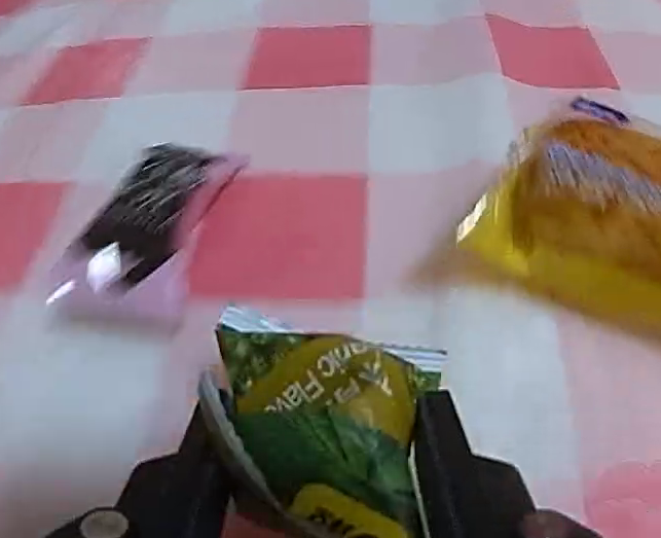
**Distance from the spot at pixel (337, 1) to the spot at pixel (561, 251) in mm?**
207 mm

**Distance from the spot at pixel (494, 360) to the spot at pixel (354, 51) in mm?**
168 mm

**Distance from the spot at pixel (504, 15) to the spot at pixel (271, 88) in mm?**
126 mm

